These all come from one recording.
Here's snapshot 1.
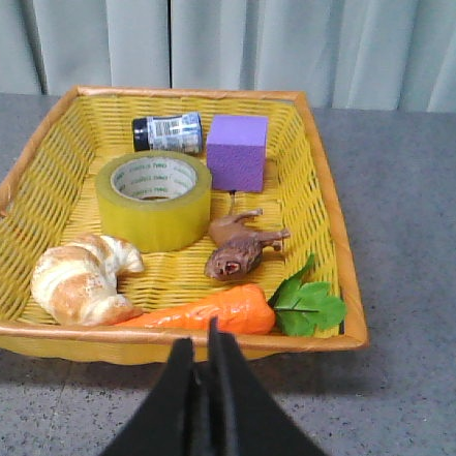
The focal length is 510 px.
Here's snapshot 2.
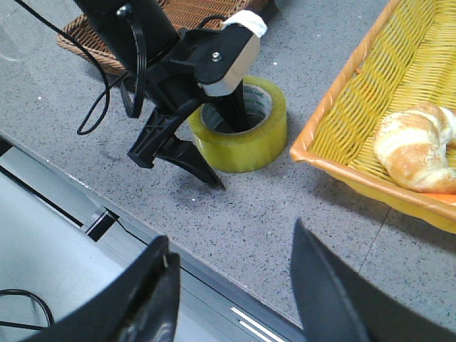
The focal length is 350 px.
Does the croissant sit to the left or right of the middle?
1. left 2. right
2
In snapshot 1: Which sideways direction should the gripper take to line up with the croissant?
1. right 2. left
2
